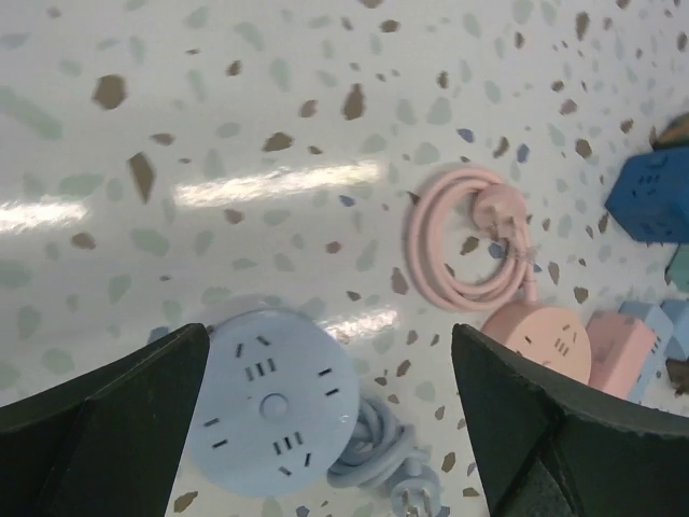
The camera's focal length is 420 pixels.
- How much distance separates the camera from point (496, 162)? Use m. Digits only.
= 0.323
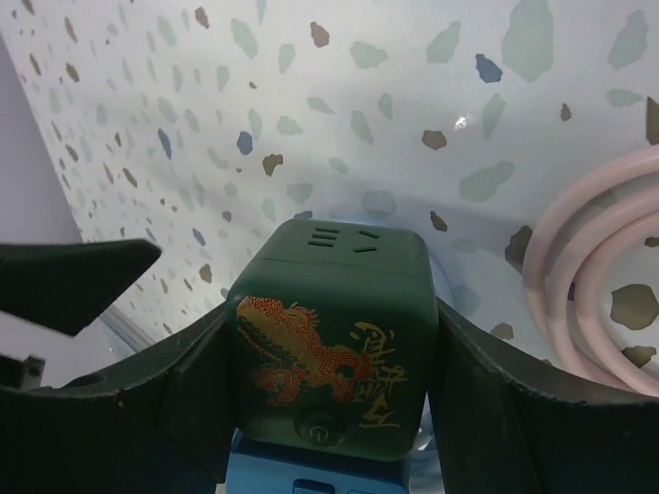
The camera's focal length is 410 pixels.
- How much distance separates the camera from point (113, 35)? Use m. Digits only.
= 0.270
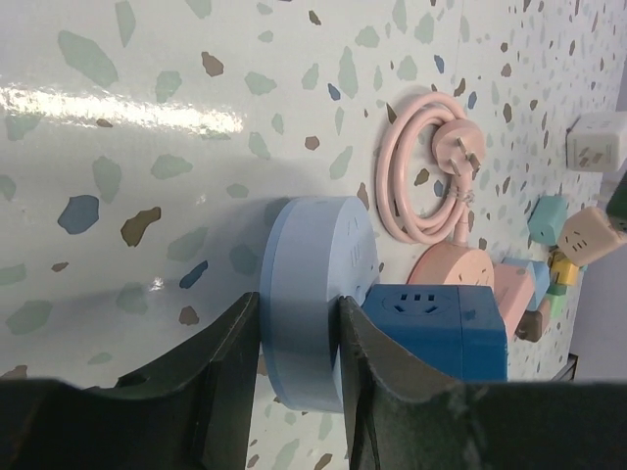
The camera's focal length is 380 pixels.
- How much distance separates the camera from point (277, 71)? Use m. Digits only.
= 0.186
